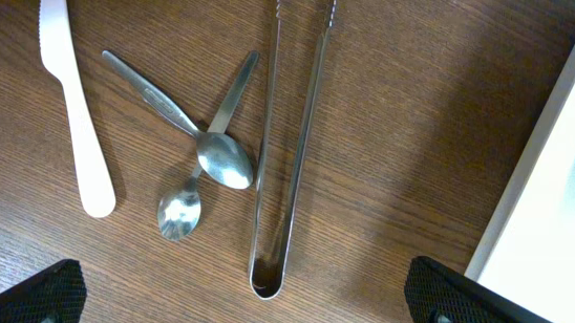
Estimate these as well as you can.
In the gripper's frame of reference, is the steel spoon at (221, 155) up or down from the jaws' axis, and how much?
25mm down
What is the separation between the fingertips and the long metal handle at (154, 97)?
166mm
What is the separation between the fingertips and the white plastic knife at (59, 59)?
207mm
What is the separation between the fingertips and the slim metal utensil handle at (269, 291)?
148mm
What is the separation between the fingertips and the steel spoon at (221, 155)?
132mm
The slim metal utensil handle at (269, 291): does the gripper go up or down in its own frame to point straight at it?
down
